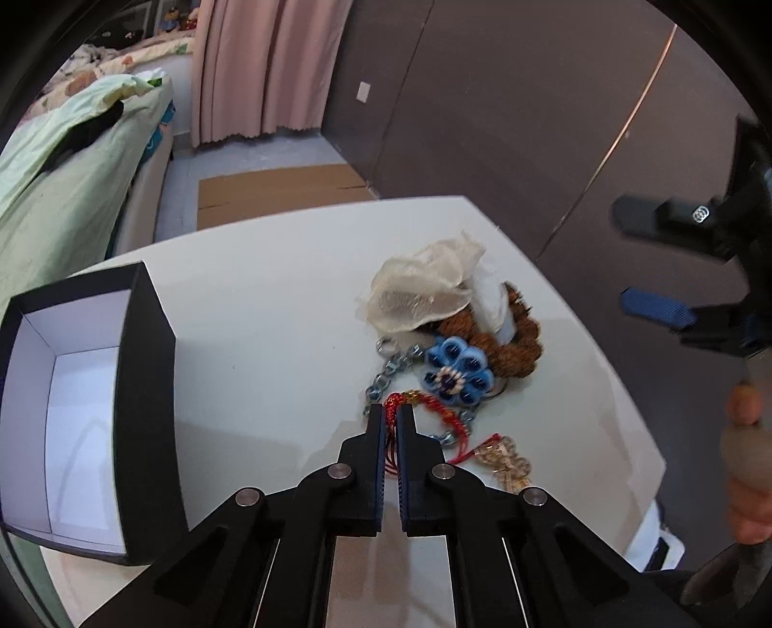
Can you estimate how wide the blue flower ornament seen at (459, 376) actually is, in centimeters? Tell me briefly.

The blue flower ornament seen at (459, 376) is approximately 3.9 cm in width.

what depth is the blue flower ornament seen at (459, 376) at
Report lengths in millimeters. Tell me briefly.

The distance from the camera to the blue flower ornament seen at (459, 376) is 148 mm.

